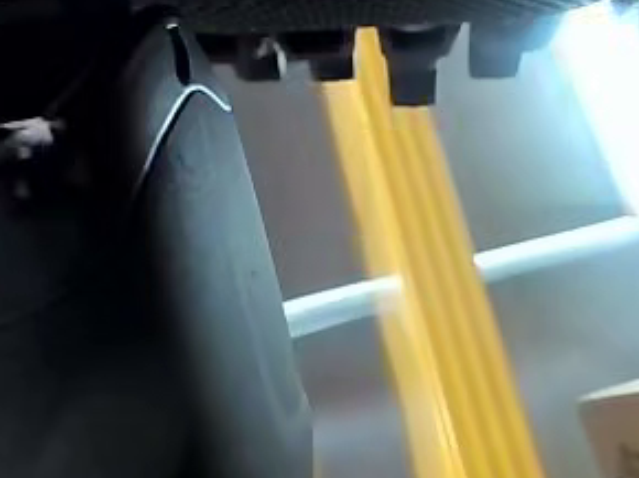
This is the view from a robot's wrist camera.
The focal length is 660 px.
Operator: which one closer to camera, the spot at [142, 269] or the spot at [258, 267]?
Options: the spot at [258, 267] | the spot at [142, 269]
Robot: the spot at [142, 269]
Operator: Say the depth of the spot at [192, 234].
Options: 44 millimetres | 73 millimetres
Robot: 73 millimetres
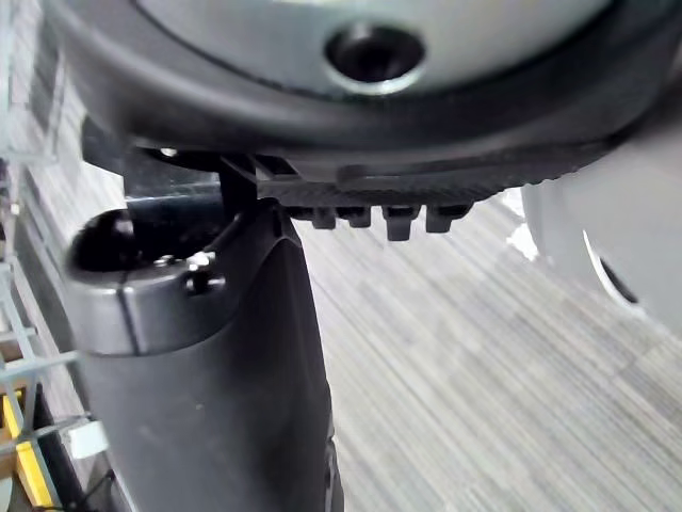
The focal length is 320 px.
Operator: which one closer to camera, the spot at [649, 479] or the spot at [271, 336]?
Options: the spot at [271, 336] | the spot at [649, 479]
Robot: the spot at [271, 336]
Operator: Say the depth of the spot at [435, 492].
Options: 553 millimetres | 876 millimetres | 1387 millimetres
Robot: 876 millimetres
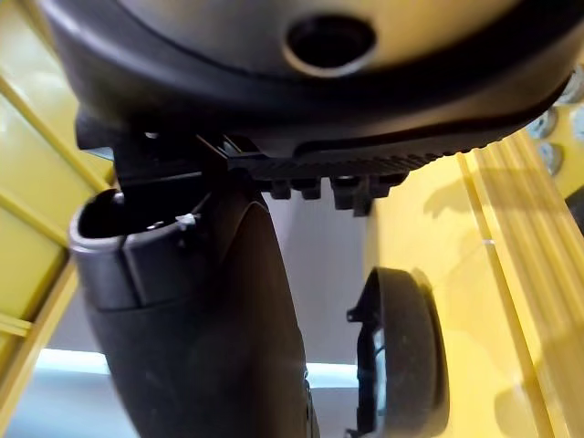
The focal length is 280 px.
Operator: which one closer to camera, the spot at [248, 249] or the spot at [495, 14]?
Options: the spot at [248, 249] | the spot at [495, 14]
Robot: the spot at [495, 14]
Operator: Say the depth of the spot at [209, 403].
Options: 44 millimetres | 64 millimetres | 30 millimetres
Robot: 64 millimetres
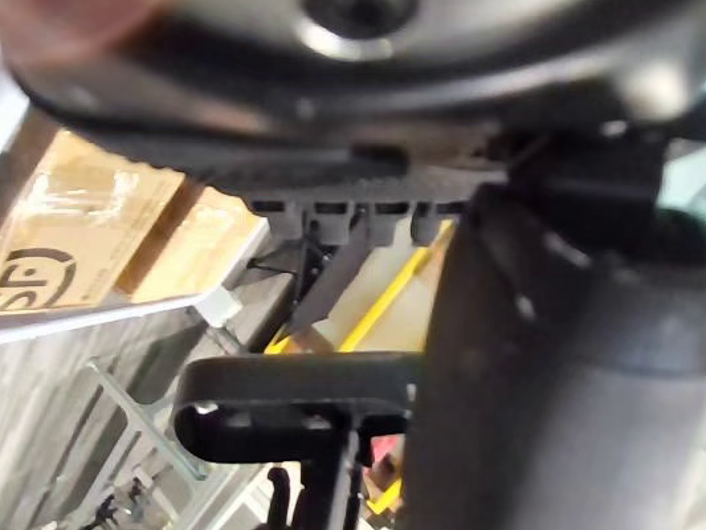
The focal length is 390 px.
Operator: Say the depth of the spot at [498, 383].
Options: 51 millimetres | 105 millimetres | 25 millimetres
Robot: 51 millimetres
